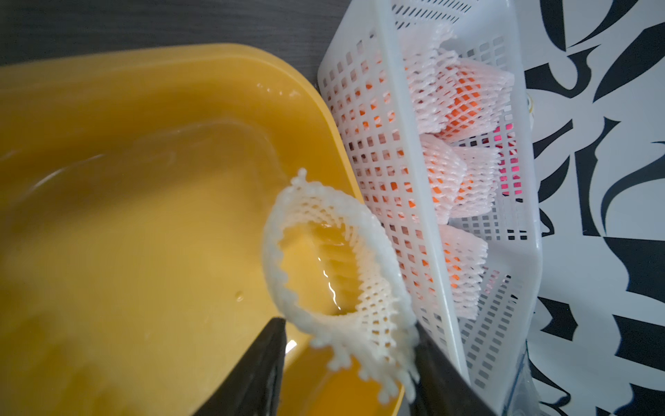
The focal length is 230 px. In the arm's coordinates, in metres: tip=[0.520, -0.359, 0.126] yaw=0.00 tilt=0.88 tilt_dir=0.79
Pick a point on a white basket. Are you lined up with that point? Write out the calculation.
White basket: pixel (363, 87)
Where the gripper would land if lowered vertically: (254, 287)
Error right in the image ≈ 0.036 m
Error up in the image ≈ 0.121 m
Image right, in the arm's axes = (cos(yaw), sin(yaw)) = (cos(0.00), sin(0.00)) = (1.000, 0.000)
Image up, in the arm's axes = (-sin(yaw), cos(yaw)) = (0.000, 1.000)
Move = error right * image right + error up * image up = 0.036 * (1.000, 0.000) + 0.121 * (0.000, 1.000) = (0.036, 0.121) m
Target = tip + move = (0.520, -0.359) + (0.036, 0.121) = (0.556, -0.238) m
Length of the move = sqrt(0.036^2 + 0.121^2) = 0.126 m
Lined up (within 0.02 m)? 0.126 >= 0.02, so no
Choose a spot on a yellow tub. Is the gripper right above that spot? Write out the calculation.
Yellow tub: pixel (153, 146)
Where the gripper would land if lowered vertically: (254, 287)
Error right in the image ≈ -0.062 m
Error up in the image ≈ 0.084 m
Image right, in the arm's axes = (cos(yaw), sin(yaw)) = (cos(0.00), sin(0.00)) = (1.000, 0.000)
Image up, in the arm's axes = (-sin(yaw), cos(yaw)) = (0.000, 1.000)
Move = error right * image right + error up * image up = -0.062 * (1.000, 0.000) + 0.084 * (0.000, 1.000) = (-0.062, 0.084) m
Target = tip + move = (0.520, -0.359) + (-0.062, 0.084) = (0.458, -0.275) m
Length of the move = sqrt((-0.062)^2 + 0.084^2) = 0.104 m
Lined up (within 0.02 m)? 0.104 >= 0.02, so no
